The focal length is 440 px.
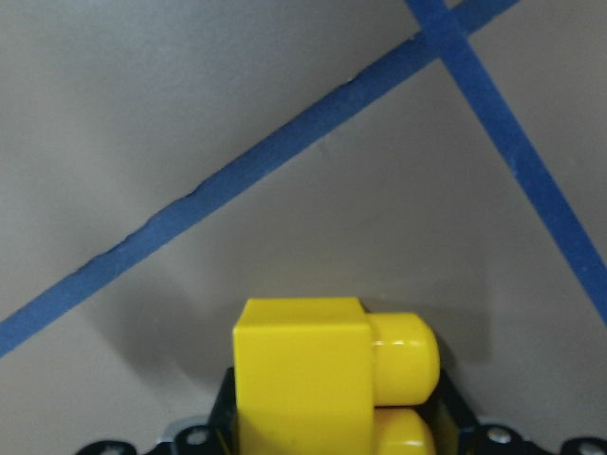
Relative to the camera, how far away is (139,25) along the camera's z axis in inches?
5.53

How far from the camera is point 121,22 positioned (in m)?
0.141

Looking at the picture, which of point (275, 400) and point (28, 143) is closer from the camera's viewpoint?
point (275, 400)

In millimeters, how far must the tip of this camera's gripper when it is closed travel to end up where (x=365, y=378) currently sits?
46

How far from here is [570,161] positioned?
0.465ft

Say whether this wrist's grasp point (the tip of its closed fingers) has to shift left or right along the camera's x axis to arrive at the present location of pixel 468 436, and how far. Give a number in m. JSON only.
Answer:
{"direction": "right", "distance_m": 0.030}

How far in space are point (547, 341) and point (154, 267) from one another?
5.32 inches

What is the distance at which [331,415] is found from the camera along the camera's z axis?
0.118m

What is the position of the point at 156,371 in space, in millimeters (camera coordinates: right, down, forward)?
(-52, 49, 152)

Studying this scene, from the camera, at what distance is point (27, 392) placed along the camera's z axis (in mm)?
154

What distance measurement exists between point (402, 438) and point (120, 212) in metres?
0.113

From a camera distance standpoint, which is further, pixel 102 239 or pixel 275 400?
pixel 102 239

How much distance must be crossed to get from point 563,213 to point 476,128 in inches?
1.59

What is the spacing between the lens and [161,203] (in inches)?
5.76

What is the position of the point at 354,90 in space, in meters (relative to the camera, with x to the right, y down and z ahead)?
(0.015, -0.045, 0.141)

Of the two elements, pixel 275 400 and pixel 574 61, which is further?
pixel 574 61

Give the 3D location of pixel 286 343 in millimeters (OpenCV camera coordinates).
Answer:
(-5, 30, 117)

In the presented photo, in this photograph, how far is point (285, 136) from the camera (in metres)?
0.143

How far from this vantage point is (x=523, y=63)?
0.456ft

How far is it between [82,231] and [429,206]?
0.116 metres

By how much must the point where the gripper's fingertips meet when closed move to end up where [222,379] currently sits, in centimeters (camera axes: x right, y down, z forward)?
(-4.1, -0.5, -0.8)

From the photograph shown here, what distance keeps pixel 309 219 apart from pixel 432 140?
0.154 ft

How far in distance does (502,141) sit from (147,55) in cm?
11.7

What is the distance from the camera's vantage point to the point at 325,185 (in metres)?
0.144
